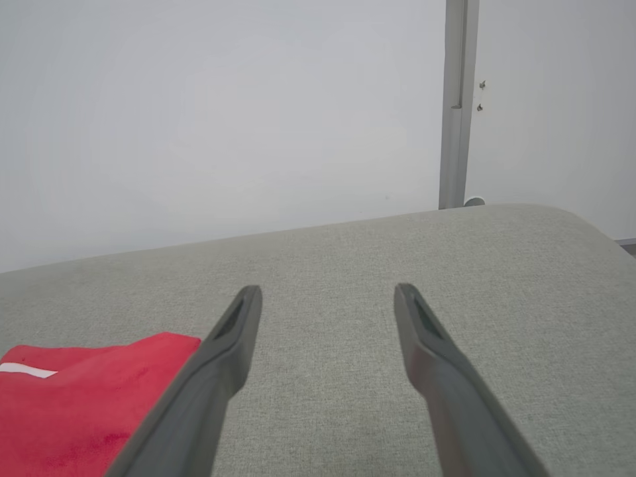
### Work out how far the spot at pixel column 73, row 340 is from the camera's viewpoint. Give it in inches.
13.8

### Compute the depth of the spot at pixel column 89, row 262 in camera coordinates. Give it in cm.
51.1

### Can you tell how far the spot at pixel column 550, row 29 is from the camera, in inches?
22.6

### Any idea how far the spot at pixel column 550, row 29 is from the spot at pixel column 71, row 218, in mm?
1018

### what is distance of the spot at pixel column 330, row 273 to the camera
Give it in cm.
37.2

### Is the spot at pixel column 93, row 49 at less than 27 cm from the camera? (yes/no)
no

